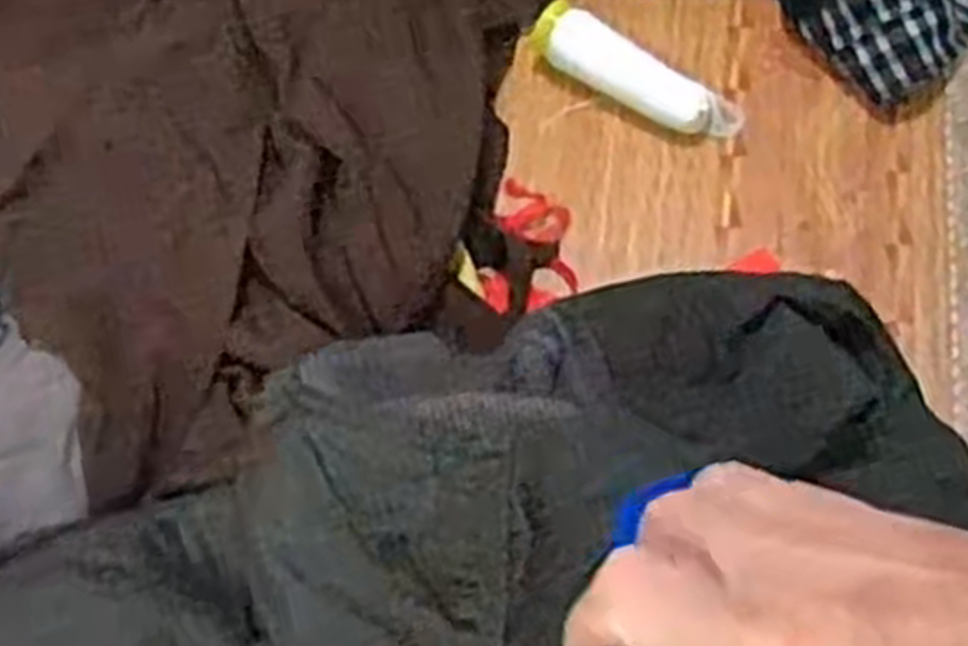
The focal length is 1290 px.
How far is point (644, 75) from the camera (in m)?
0.79
